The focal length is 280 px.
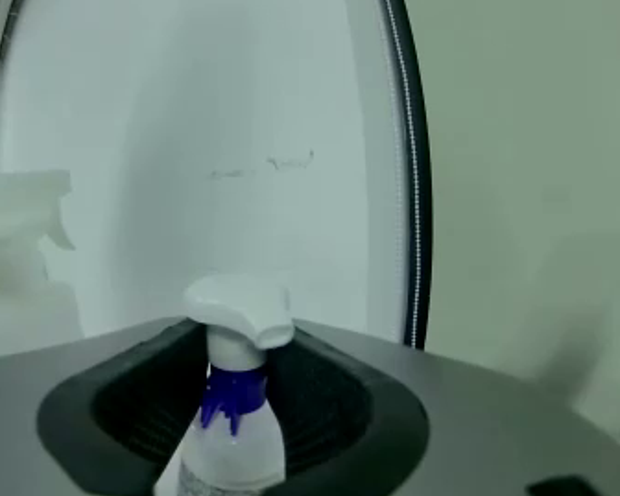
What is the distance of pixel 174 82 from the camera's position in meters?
0.237

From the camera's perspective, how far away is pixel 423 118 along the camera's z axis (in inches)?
11.78

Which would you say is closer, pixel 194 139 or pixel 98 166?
pixel 194 139

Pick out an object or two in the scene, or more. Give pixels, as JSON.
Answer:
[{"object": "spray bottle", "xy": [220, 443]}]

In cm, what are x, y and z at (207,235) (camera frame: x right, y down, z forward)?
(-9.7, -1.0, 25.6)

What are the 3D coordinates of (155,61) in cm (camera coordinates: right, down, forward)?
(-17.6, -21.6, 24.4)

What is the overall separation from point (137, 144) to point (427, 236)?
0.373m

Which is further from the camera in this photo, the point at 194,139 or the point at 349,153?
the point at 194,139

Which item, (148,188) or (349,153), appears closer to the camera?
(349,153)

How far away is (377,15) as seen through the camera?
223 millimetres

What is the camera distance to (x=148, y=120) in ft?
0.882

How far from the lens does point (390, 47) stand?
10.82 inches

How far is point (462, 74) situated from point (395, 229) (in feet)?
0.637

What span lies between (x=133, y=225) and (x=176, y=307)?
5.03 inches

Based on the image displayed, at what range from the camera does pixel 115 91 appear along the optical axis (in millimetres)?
298

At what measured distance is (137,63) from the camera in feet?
0.860

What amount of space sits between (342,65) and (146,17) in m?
0.298

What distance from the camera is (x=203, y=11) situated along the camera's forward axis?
0.199 metres
